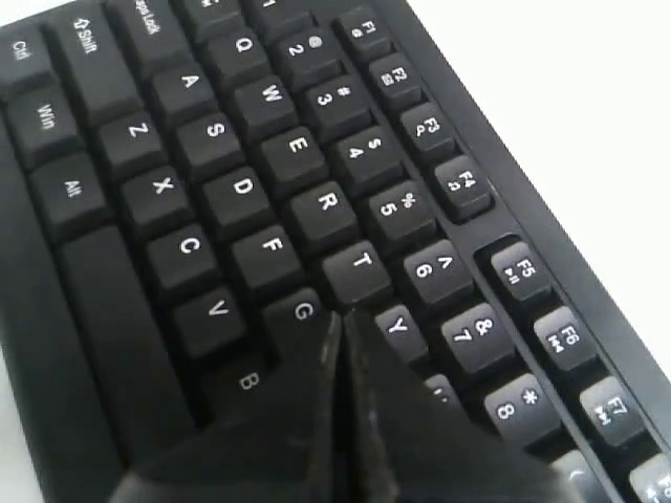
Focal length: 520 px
finger alignment to the keyboard @ x=211, y=137:
Left by 3.5 cm, up by 4.8 cm.
gripper advance needed to reach the keyboard @ x=211, y=137:
4.4 cm.
